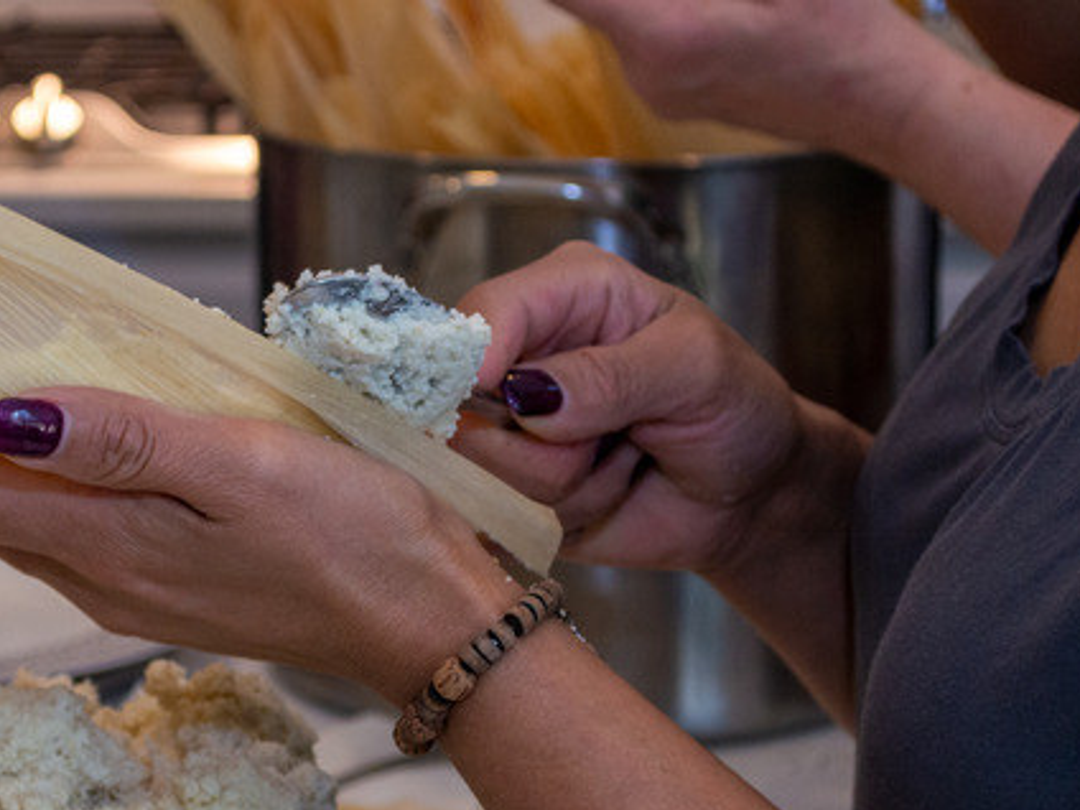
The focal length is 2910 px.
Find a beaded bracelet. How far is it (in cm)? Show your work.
Pixel: (475, 666)
Edges: (398, 742), (559, 584)
Span in pixels = sqrt((559 - 398)^2 + (742 - 584)^2) = 226 px
Physical span: about 6.0 cm
Depth = focal length * physical span / span in pixels = 2910 * 6.0 / 226 = 77.3 cm
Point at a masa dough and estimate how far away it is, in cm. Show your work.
Pixel: (383, 342)
Edges: (268, 294), (475, 383)
Span in pixels = sqrt((475 - 268)^2 + (383 - 294)^2) = 225 px
Physical span: about 6.1 cm
Depth = focal length * physical span / span in pixels = 2910 * 6.1 / 225 = 78.9 cm
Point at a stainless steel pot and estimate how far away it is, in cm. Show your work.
Pixel: (699, 240)
Edges: (266, 138), (821, 714)
Span in pixels = sqrt((821 - 266)^2 + (714 - 138)^2) = 800 px
Physical span: about 31.2 cm
Depth = focal length * physical span / span in pixels = 2910 * 31.2 / 800 = 113.5 cm
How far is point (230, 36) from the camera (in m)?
1.279
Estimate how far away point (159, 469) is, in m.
0.768
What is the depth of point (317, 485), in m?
0.775
